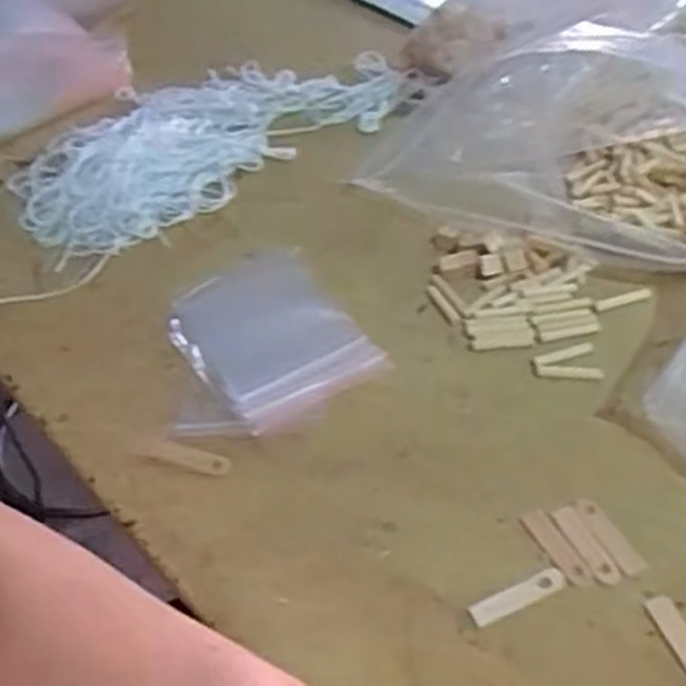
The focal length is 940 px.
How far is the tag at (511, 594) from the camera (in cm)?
36.0
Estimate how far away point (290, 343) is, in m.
0.47
